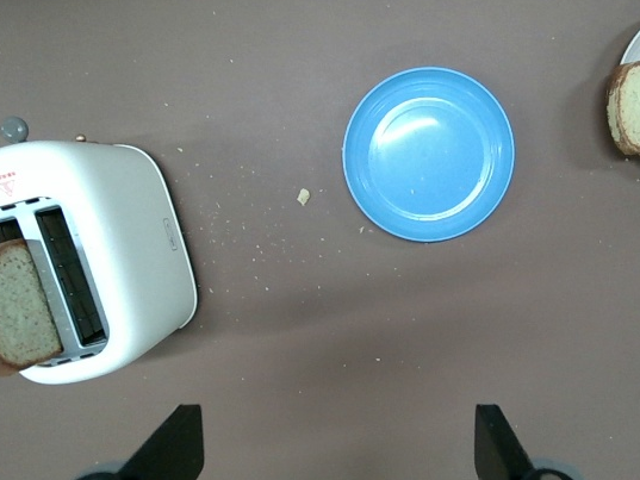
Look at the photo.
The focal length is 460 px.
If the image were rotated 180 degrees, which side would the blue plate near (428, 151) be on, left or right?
Left.
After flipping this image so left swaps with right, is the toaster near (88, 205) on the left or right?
Right.
